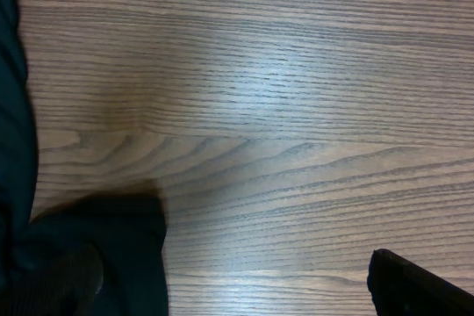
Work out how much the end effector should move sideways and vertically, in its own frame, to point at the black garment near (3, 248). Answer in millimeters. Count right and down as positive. (-173, 81)
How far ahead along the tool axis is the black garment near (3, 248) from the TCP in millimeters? 88
